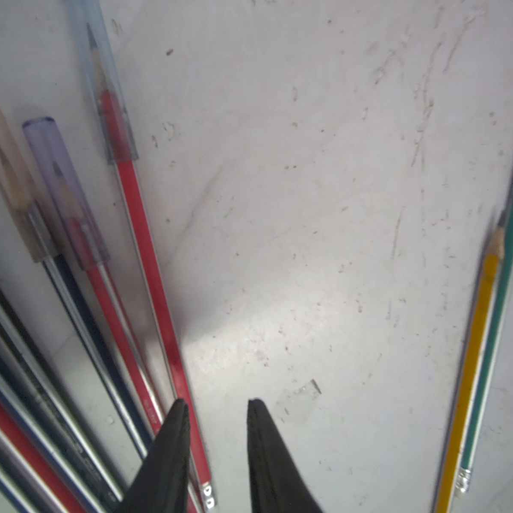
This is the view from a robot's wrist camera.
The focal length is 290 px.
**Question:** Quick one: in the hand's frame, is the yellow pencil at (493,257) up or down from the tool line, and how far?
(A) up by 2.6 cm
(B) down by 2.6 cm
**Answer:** A

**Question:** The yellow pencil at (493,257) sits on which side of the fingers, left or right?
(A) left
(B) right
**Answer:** B

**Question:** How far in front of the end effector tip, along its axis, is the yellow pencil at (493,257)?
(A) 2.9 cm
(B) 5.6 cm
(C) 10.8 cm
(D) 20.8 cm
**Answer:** B

